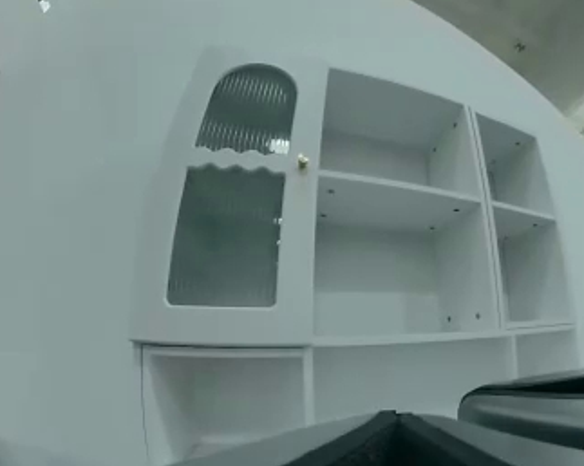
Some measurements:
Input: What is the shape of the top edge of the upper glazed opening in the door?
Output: A rounded arch
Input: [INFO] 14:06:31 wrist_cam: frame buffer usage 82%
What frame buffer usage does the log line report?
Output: 82%
Input: How far away does the cabinet at column 396, row 273 sit from the point where this was shot? Reply in plain English.
Output: It's about 71.3 centimeters away.
Input: Find the distance between pixel column 223, row 369 and the camera. Reply in plain English.
Output: The depth is 63.1 centimeters.
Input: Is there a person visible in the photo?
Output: No
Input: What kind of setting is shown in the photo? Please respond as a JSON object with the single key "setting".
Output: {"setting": "indoor room with white furniture against a pale wall"}
